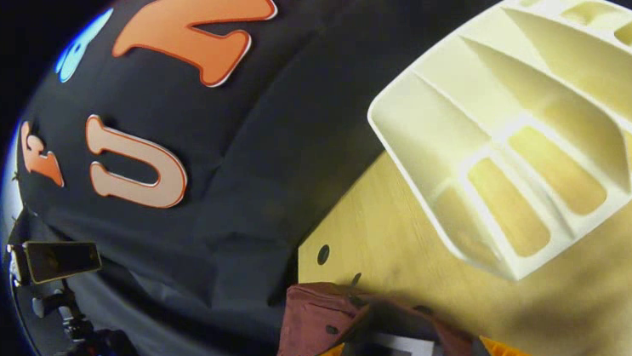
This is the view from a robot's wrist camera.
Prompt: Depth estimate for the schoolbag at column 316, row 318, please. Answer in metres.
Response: 0.360 metres.

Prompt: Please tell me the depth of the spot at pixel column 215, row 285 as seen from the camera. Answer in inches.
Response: 29.1 inches.

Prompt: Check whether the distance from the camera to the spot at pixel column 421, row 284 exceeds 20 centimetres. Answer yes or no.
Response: Yes.

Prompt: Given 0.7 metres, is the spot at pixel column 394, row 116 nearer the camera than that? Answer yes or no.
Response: Yes.

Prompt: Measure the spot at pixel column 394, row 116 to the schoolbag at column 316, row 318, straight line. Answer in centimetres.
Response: 34.2 centimetres.

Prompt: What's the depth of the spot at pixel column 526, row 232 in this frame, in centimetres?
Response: 22.4 centimetres.

